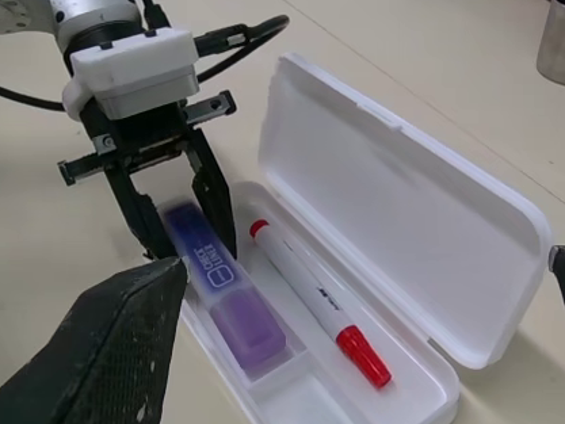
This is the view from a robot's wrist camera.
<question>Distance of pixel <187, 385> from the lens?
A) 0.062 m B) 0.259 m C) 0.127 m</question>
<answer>B</answer>
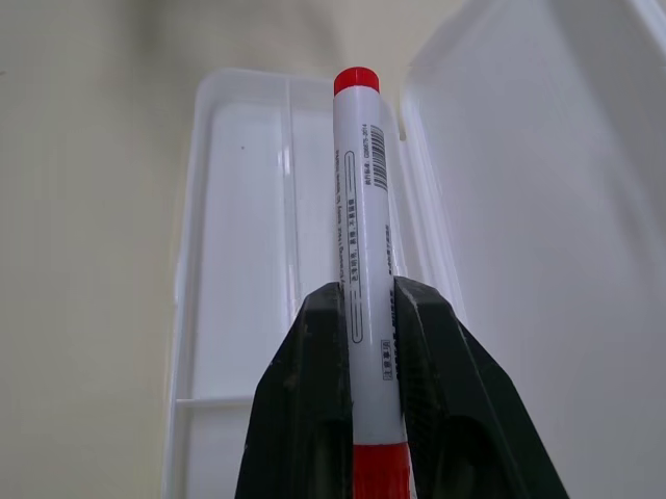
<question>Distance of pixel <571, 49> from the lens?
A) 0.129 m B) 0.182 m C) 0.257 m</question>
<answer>A</answer>
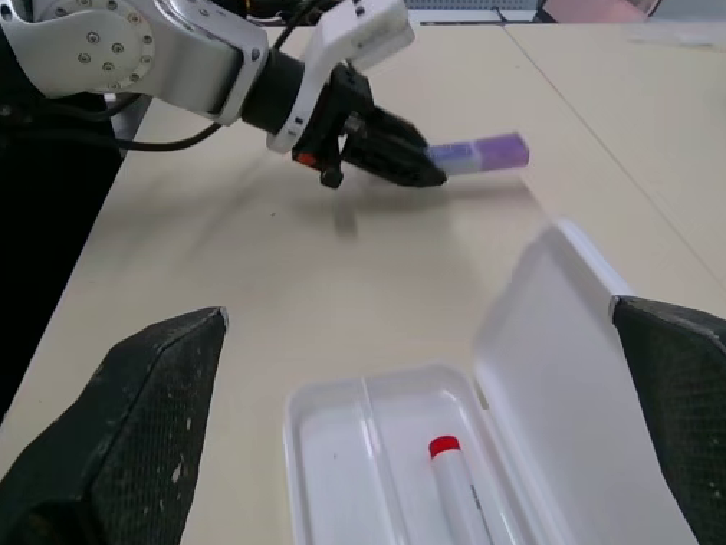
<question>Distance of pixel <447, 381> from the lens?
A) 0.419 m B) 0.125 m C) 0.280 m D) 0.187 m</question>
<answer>C</answer>
